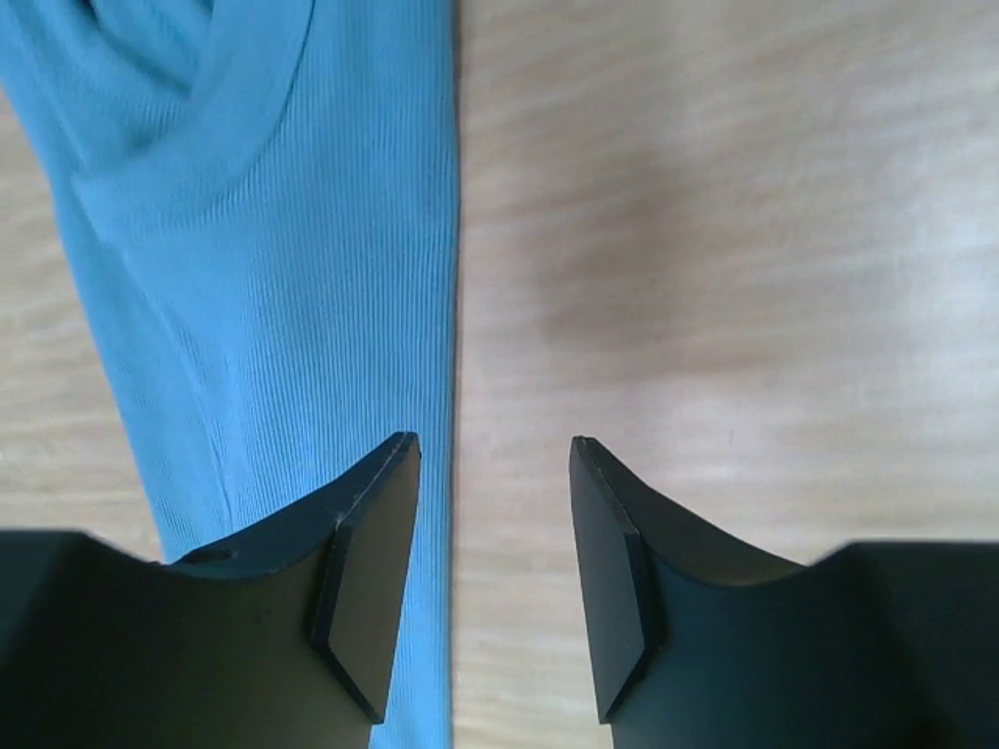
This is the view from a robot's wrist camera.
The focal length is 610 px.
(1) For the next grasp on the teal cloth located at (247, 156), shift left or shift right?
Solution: Left.
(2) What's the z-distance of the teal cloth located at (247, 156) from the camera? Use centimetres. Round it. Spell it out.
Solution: Eighteen centimetres.
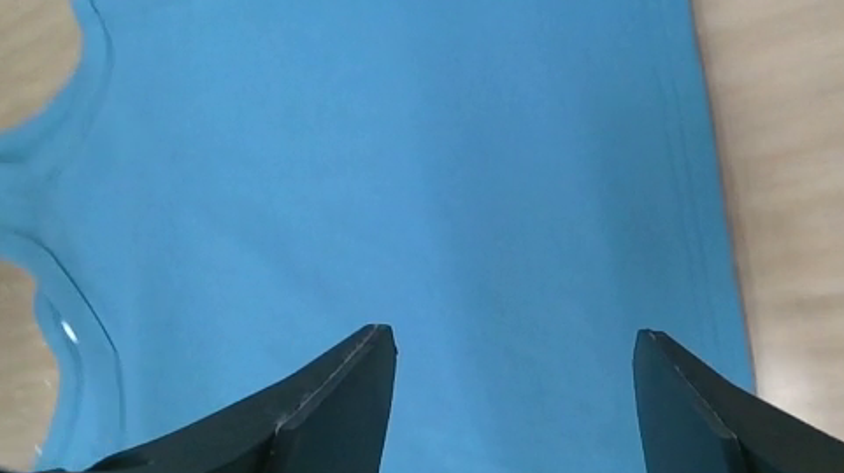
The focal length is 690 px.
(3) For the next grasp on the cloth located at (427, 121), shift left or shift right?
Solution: Left.
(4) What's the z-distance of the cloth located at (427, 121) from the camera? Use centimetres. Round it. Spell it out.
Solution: Thirty centimetres.
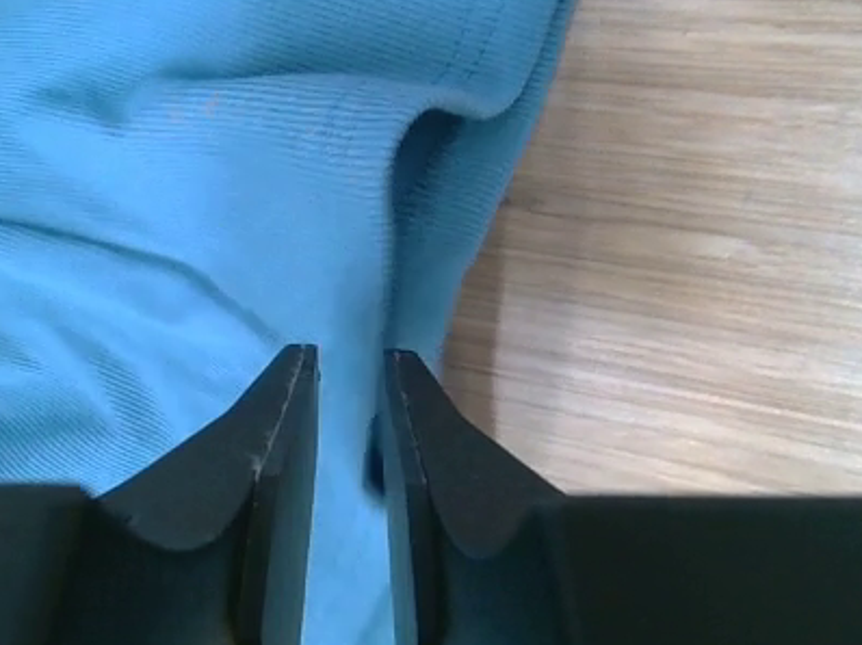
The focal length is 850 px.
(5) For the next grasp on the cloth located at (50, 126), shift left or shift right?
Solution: Left.
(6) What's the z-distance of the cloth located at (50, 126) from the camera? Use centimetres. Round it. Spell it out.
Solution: Twenty-one centimetres.
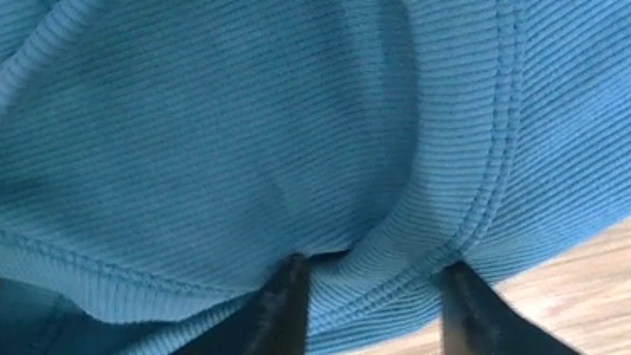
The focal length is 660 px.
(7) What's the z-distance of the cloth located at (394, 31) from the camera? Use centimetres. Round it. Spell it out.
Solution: Twelve centimetres.
